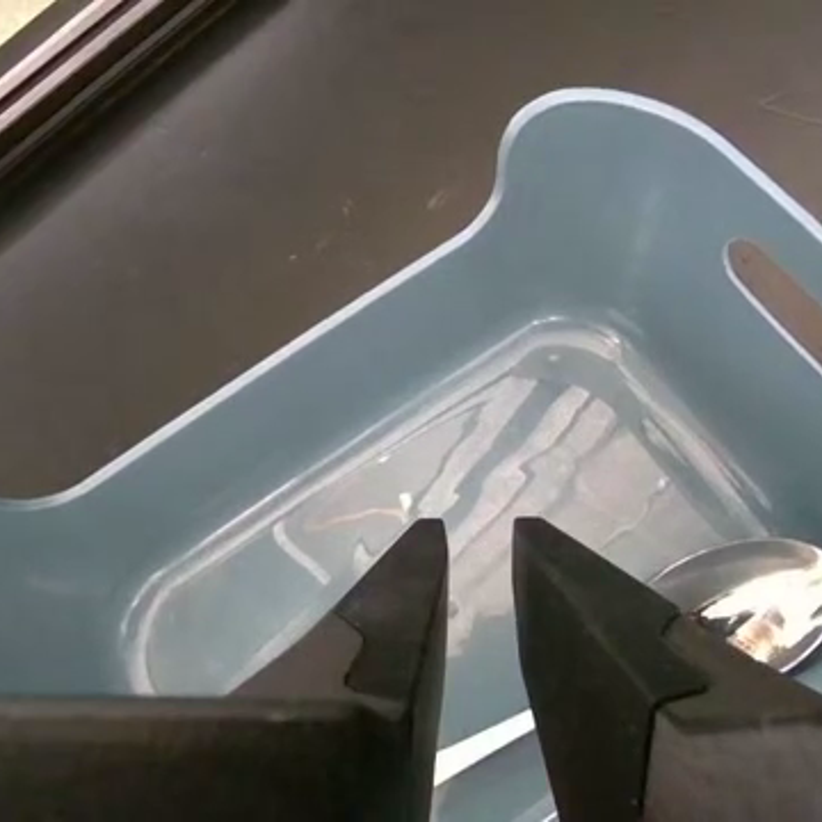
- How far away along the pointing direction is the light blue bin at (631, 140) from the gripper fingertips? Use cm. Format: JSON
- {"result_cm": 7.0}
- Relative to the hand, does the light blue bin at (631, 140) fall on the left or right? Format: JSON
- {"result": "right"}
